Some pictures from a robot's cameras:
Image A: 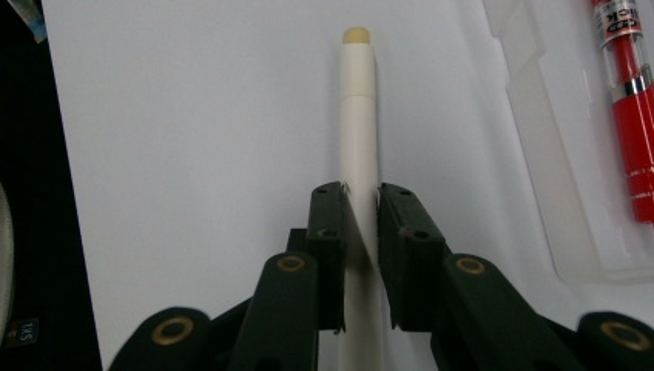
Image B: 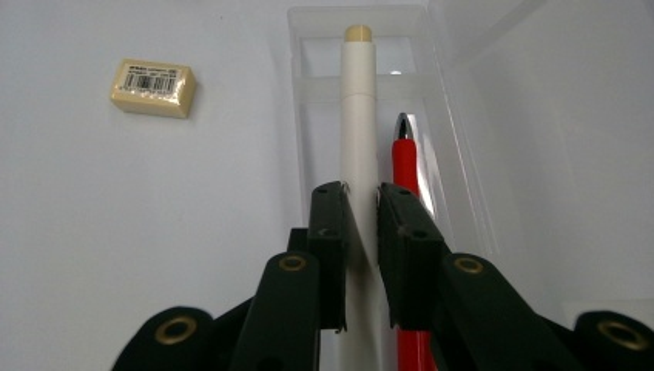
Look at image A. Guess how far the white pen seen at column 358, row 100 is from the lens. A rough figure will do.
Roughly 94 millimeters
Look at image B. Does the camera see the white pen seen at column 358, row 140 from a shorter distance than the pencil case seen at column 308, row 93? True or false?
True
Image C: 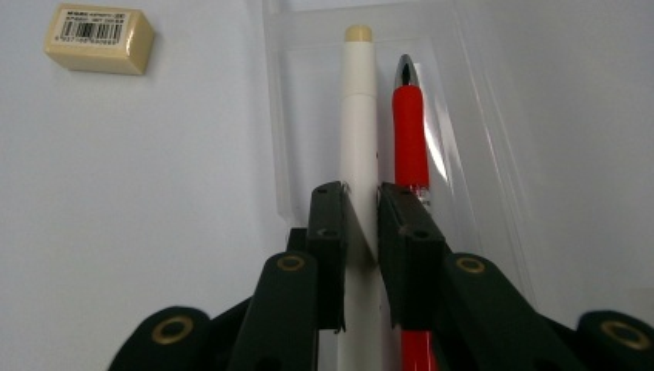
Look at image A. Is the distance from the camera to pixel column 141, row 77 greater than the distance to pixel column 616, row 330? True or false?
True
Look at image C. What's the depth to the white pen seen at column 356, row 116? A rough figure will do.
Roughly 93 millimeters
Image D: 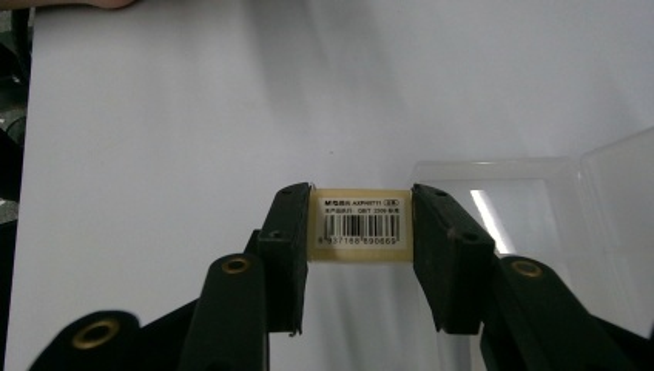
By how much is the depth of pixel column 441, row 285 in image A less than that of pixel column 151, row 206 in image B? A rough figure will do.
84 millimeters
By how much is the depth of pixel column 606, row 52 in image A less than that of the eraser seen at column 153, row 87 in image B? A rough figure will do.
30 millimeters
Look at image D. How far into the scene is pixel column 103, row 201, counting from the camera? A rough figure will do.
Roughly 169 millimeters
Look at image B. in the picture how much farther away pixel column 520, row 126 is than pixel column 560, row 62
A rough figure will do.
Roughly 38 millimeters
